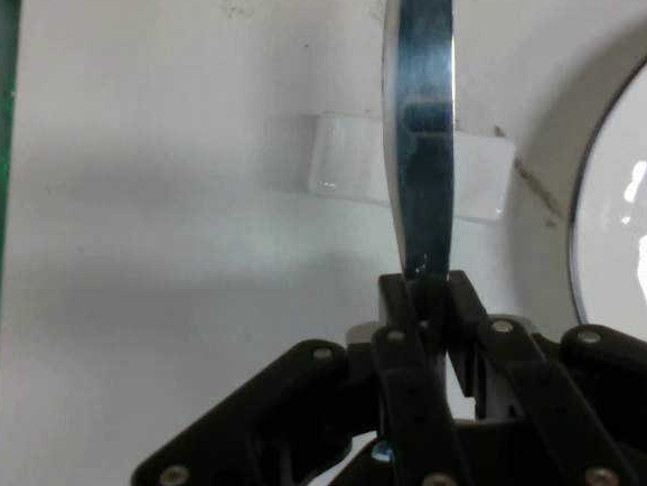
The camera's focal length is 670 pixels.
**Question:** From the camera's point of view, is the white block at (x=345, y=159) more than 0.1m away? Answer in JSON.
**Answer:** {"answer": true}

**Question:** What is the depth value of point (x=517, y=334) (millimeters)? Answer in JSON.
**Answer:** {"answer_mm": 148}

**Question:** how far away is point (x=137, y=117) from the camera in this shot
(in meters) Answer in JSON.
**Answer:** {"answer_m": 0.277}

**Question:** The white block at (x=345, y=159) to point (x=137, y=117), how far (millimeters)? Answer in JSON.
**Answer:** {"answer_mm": 89}

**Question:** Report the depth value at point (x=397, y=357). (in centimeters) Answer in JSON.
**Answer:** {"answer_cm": 13.9}

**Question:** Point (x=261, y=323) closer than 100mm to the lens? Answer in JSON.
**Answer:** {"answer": false}

